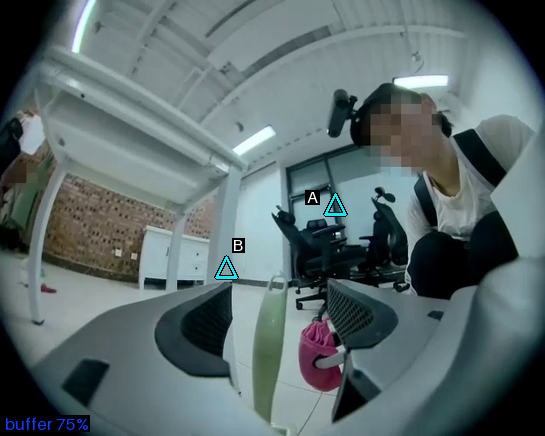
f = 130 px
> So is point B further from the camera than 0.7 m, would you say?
no
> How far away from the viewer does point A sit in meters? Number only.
2.14
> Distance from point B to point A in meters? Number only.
2.20
